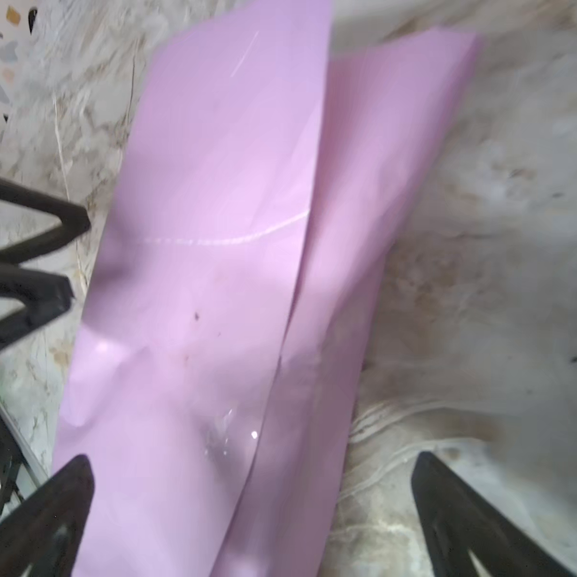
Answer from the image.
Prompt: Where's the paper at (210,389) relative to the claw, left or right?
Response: Left.

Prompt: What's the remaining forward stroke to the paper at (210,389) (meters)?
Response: Approx. 0.025 meters.

